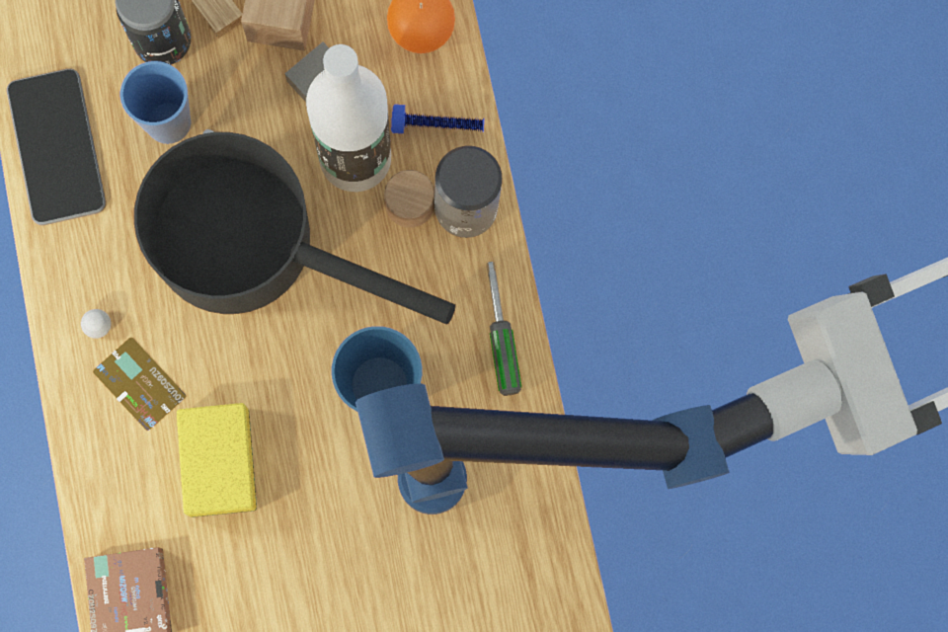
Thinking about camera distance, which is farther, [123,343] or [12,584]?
[12,584]

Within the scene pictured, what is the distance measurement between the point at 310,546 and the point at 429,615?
13.8 cm

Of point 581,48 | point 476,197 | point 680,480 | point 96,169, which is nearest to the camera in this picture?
point 680,480

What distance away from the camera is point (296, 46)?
177.3 centimetres

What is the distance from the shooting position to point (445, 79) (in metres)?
1.781

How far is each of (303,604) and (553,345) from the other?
104.0 centimetres

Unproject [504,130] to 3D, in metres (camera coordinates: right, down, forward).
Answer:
(0.049, -0.300, 2.705)

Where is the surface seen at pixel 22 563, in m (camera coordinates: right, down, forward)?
(-0.691, 0.378, 2.556)

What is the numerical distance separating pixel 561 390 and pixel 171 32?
1.110m

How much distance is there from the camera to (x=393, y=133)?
1.769 meters

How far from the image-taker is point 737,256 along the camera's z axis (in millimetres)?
2677

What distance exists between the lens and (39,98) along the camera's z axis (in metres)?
1.757

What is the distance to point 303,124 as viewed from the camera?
1.768m

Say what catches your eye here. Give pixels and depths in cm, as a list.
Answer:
- card (139, 383): 171.1 cm
- cup (373, 363): 171.8 cm

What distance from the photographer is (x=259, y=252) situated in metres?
1.737

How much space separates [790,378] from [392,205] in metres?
0.496

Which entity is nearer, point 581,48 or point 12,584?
point 12,584

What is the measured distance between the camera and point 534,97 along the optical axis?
271.7cm
